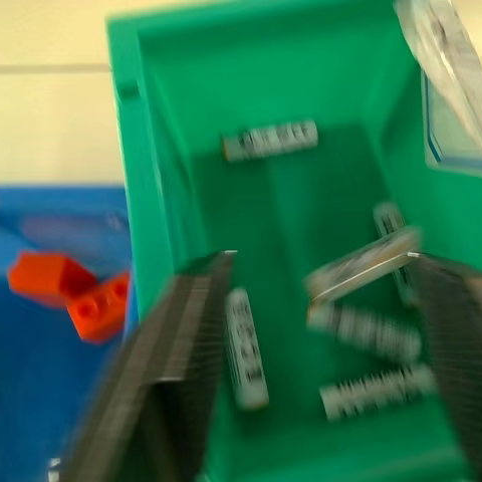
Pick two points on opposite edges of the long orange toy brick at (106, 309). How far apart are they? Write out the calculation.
Actual span ≈ 2.1 cm
Opposite edges: (95, 287), (118, 332)
Span in the image = √((118 - 95)² + (332 - 287)²) = 51 px
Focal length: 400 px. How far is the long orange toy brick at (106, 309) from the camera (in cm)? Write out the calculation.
Distance from the camera = focal length · actual span / span in the image = 400 · 2.1 / 51 = 16.5 cm
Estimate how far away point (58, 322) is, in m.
0.17
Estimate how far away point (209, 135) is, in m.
0.20
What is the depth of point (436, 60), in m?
0.12
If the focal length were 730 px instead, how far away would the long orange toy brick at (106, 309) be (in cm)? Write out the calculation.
Distance from the camera = focal length · actual span / span in the image = 730 · 2.1 / 51 = 30.1 cm
